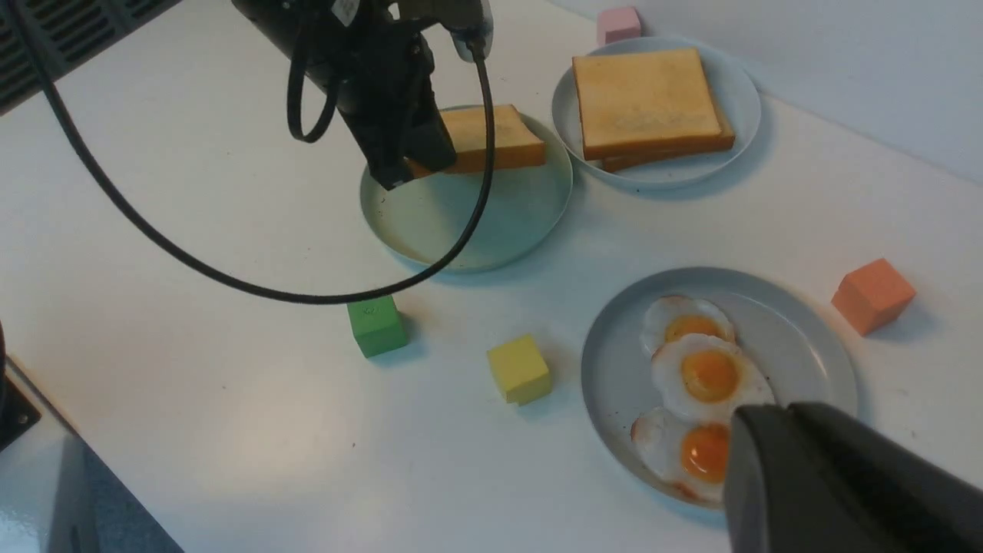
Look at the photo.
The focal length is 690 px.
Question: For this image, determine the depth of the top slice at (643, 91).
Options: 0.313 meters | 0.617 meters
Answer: 0.617 meters

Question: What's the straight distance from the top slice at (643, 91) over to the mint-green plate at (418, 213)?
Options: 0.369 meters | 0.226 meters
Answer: 0.226 meters

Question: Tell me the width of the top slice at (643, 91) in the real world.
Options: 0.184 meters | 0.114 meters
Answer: 0.114 meters

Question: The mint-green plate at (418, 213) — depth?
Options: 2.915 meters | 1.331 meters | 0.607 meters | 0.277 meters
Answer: 0.607 meters

